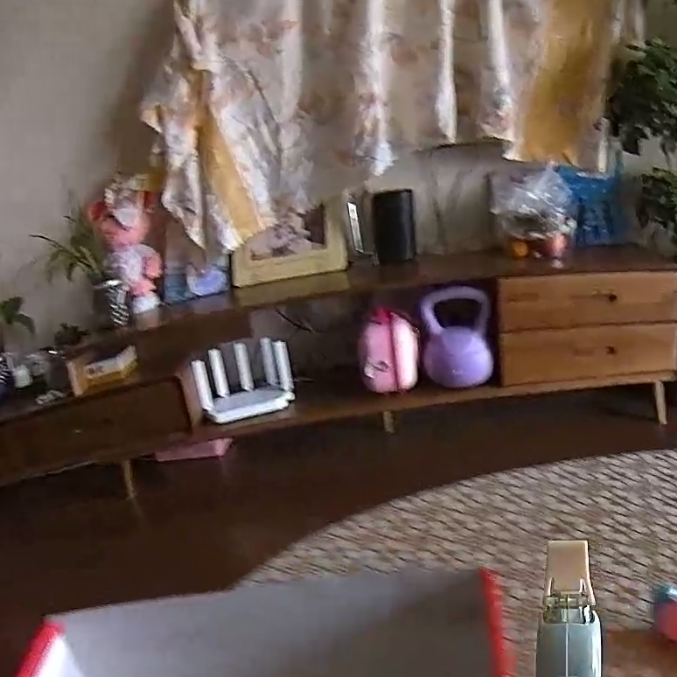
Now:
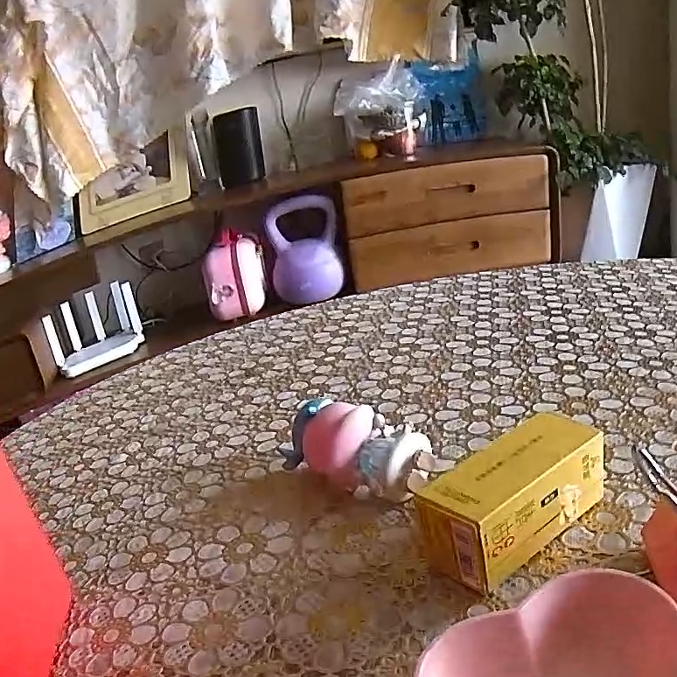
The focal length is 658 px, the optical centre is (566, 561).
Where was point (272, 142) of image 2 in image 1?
[424, 224]
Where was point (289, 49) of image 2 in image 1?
[450, 140]
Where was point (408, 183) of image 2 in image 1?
[558, 288]
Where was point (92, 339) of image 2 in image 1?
[239, 388]
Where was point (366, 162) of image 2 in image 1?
[517, 260]
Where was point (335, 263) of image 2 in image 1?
[485, 354]
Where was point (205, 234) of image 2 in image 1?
[353, 303]
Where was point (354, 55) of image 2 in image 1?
[510, 154]
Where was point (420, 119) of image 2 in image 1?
[568, 224]
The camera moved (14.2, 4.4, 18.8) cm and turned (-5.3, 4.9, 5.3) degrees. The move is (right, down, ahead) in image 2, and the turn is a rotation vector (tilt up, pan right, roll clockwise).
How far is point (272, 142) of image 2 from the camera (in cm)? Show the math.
Match in image 1: (424, 224)
Lens distortion: too large to triangulate
Estimated depth ~ 135.7 cm
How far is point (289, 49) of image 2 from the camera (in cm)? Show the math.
Match in image 1: (450, 140)
Lens distortion: too large to triangulate
Estimated depth ~ 110.0 cm
